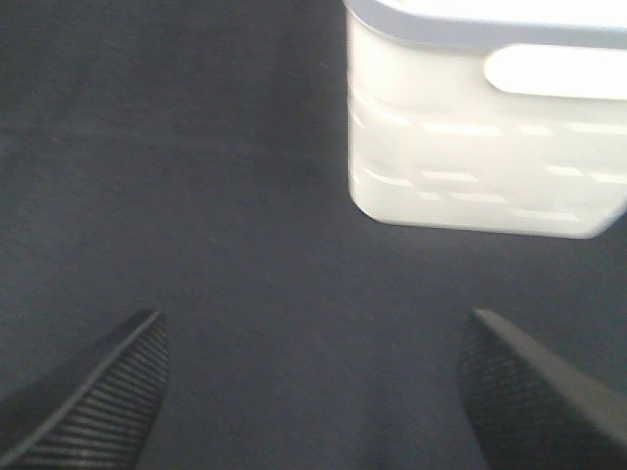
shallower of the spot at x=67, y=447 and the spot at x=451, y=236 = the spot at x=67, y=447
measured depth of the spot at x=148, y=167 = 45.8 centimetres
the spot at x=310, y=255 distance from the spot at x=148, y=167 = 17.7 centimetres
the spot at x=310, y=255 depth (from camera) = 40.8 centimetres
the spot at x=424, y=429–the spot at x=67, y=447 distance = 30.4 centimetres
